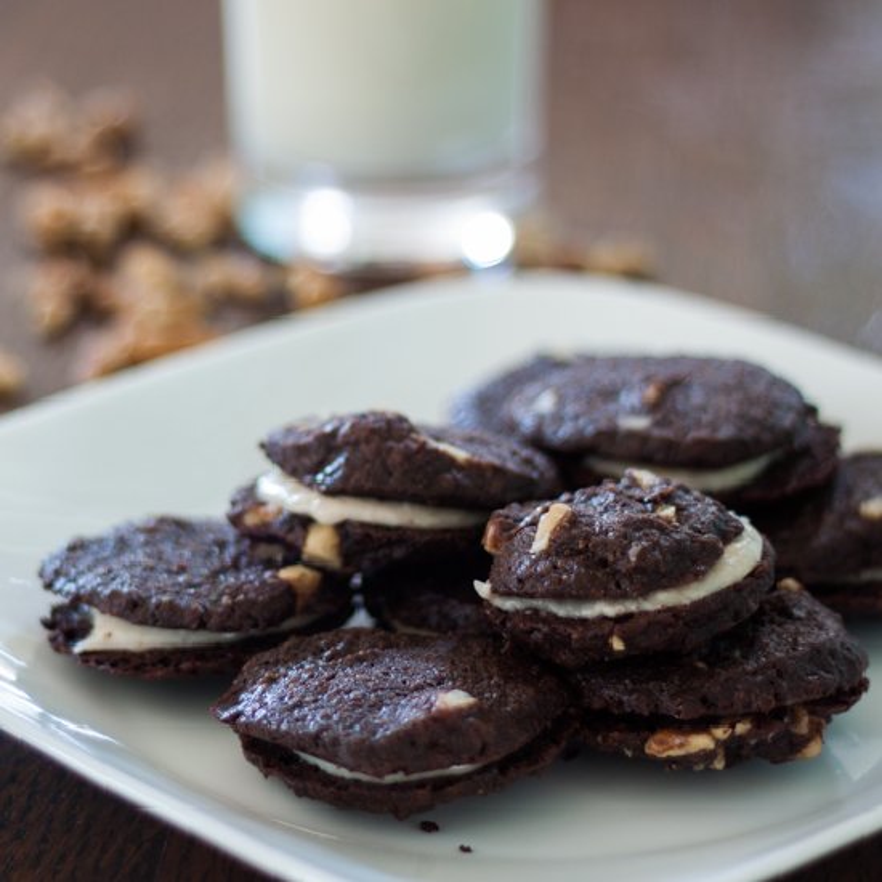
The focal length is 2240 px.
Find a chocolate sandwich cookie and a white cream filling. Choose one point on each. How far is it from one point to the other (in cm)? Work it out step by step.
Chocolate sandwich cookie: at (396, 719), depth ≈ 37.0 cm
White cream filling: at (651, 602), depth ≈ 37.8 cm
Difference in the image plane ≈ 4.7 cm
Depth difference = 37.8 - 37.0 = 0.8 cm
Distance = √(difference in the image plane² + depth difference²) = √(4.7² + 0.8²) = 4.8 cm
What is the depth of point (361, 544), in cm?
40.9
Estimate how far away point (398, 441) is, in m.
0.409
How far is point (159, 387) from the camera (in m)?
0.516
